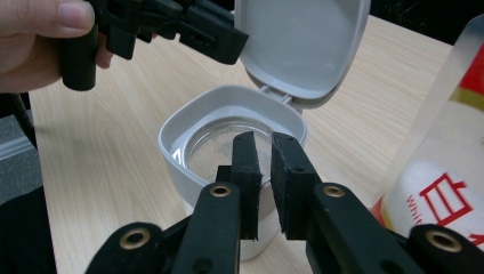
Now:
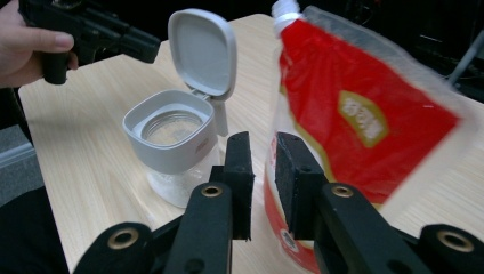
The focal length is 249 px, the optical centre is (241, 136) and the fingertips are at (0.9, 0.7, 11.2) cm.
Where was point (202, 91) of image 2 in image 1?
[280, 90]
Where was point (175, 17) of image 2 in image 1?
out of view
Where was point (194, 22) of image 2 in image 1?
out of view
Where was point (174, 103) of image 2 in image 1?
[232, 105]
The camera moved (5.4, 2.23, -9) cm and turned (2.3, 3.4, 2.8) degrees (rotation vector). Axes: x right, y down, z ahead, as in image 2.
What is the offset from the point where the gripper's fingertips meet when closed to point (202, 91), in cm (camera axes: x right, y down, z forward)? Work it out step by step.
In image 1: (280, 90)
Lens distortion: small
With the camera's turn undone = (280, 90) rotated by (-2.3, -3.4, -2.8) degrees = (263, 99)
Parallax in x = 263 − 202 = 61 px
Pixels from centre = 263 − 241 = 22 px
Depth = (focal length × move right − pixels from centre × move ahead) / parallax = (249 × 5.4 − 22 × (-9)) / 61 = (1344.6 − (-198)) / 61 = 1542.6 / 61 = 25.3 cm
Right of the camera = (x − centre x) × depth / focal length = (202 − 241) × 25.3 / 249 = -4.0 cm
Down from the camera = (y − centre y) × depth / focal length = (91 − 136) × 25.3 / 249 = -4.6 cm
From the fingertips = (right, down, depth) − fingertips = (-4.0, -4.6, 25.3) − (0.9, 0.7, 11.2) = (-4.9, -5.3, 14.1) cm
If I closed now, would that point be between the fingertips? no
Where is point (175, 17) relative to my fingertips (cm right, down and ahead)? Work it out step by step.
In image 1: out of view, so can't triangulate
Estimated depth ≈ 22.1 cm
Right of the camera = (x − centre x) × depth / focal length = (175 − 241) × 22.1 / 249 = -5.9 cm
Down from the camera = (y − centre y) × depth / focal length = (17 − 136) × 22.1 / 249 = -10.6 cm
From the fingertips = (right, down, depth) − fingertips = (-5.9, -10.6, 22.1) − (0.9, 0.7, 11.2) = (-6.8, -11.3, 10.9) cm
If I closed now, would that point be between the fingertips? no
